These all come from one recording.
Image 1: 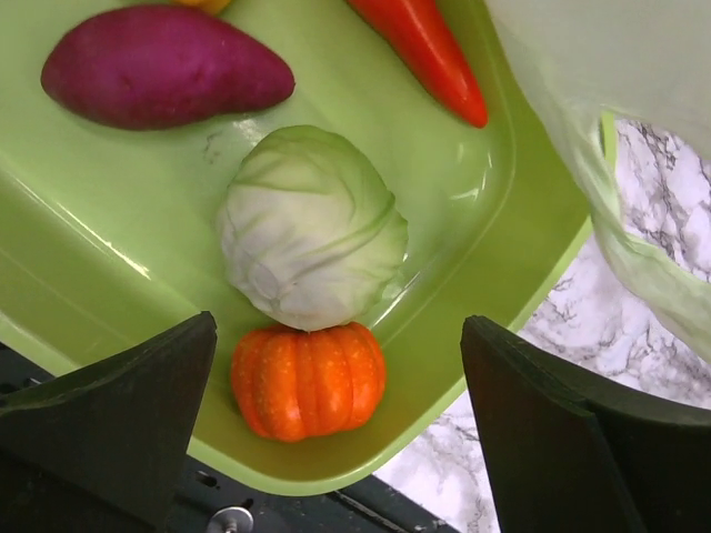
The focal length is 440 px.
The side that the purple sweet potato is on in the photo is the left.
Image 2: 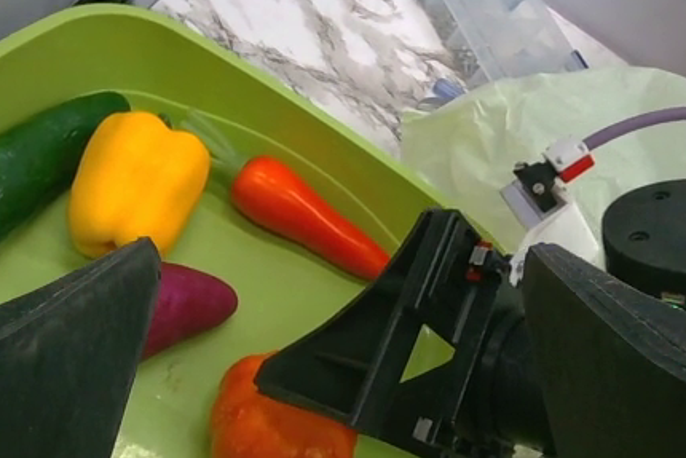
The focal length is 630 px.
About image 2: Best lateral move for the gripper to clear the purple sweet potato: right.
